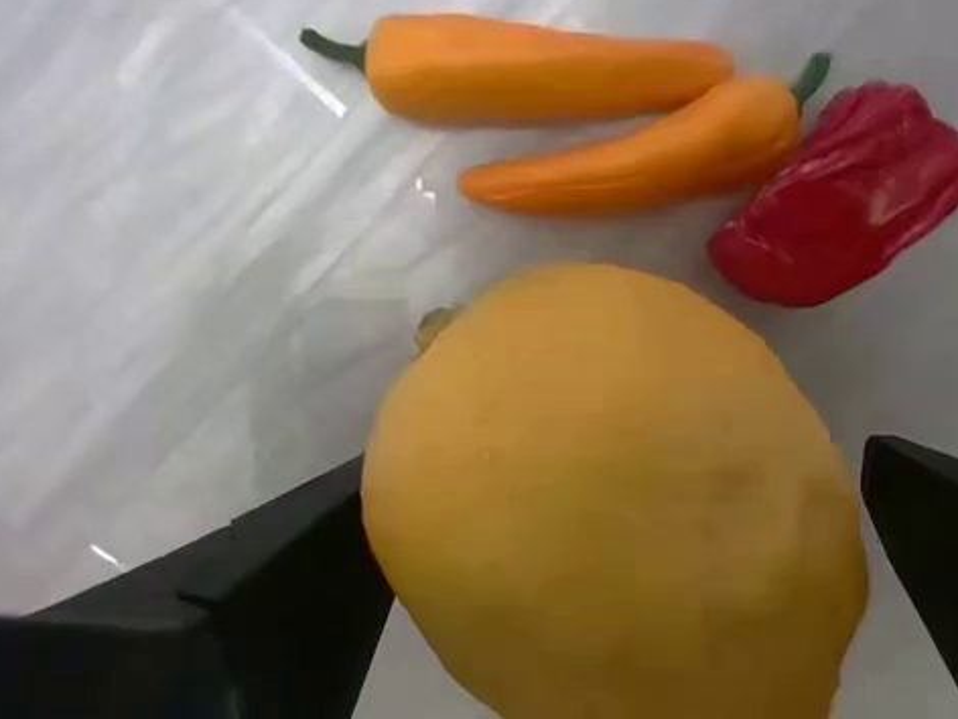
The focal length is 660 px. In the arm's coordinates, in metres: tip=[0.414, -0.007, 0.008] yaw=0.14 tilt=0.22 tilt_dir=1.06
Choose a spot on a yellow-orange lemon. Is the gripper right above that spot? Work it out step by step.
Yellow-orange lemon: pixel (609, 494)
Spot straight below the gripper: (636, 474)
Error right in the picture ≈ -0.011 m
Error up in the picture ≈ 0.013 m (measured in the arm's xy plane; from this camera angle, the point appears below the landing spot)
Picture right, in the arm's axes = (cos(yaw), sin(yaw)) = (cos(0.14), sin(0.14)) = (0.990, 0.140)
Picture up, in the arm's axes = (-sin(yaw), cos(yaw)) = (-0.140, 0.990)
Move = error right × picture right + error up × picture up = -0.011 × (0.990, 0.140) + 0.013 × (-0.140, 0.990) = (-0.013, 0.011) m
New position = tip + move = (0.414, -0.007) + (-0.013, 0.011) = (0.401, 0.004) m
Distance to move = √((-0.013)² + 0.011²) = 0.017 m
Lined up (within 0.02 m)? 0.017 < 0.02, so yes
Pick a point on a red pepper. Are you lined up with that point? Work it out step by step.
Red pepper: pixel (845, 191)
Spot straight below the gripper: (636, 474)
Error right in the picture ≈ 0.026 m
Error up in the picture ≈ 0.045 m
Picture right, in the arm's axes = (cos(yaw), sin(yaw)) = (cos(0.14), sin(0.14)) = (0.990, 0.140)
Picture up, in the arm's axes = (-sin(yaw), cos(yaw)) = (-0.140, 0.990)
Move = error right × picture right + error up × picture up = 0.026 × (0.990, 0.140) + 0.045 × (-0.140, 0.990) = (0.019, 0.048) m
New position = tip + move = (0.414, -0.007) + (0.019, 0.048) = (0.433, 0.041) m
Distance to move = √(0.019² + 0.048²) = 0.052 m
Lined up (within 0.02 m)? 0.052 ≥ 0.02, so no
